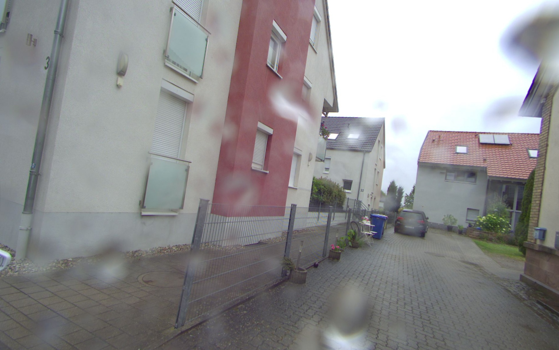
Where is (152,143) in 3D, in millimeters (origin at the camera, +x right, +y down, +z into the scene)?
(-2548, -758, 5725)

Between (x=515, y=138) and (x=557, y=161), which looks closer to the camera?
(x=557, y=161)

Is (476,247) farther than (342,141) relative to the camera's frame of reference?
No

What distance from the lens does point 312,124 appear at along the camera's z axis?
12.7m

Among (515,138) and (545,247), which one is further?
(515,138)

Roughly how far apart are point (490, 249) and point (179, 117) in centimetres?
1746

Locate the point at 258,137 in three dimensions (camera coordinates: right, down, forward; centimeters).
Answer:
(-63, -126, 827)

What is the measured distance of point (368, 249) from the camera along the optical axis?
9.73m

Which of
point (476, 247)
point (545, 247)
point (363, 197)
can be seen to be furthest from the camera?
point (363, 197)

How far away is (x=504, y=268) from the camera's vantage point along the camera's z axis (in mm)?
10746

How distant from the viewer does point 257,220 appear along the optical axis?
27.5 ft

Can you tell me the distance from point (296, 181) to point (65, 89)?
887 cm

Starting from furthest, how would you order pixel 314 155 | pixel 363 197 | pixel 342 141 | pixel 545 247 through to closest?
pixel 342 141 > pixel 363 197 > pixel 314 155 > pixel 545 247

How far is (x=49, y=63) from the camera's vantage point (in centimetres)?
423

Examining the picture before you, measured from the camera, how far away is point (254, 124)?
7.71 meters

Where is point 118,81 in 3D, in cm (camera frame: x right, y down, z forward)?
(-273, -163, 482)

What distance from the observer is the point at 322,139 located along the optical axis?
14196mm

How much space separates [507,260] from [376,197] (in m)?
18.1

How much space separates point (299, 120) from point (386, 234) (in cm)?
871

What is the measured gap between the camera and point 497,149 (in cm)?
2646

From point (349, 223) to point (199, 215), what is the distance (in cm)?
508

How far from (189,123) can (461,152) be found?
33.1 m

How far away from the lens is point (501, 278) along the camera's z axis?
29.0ft
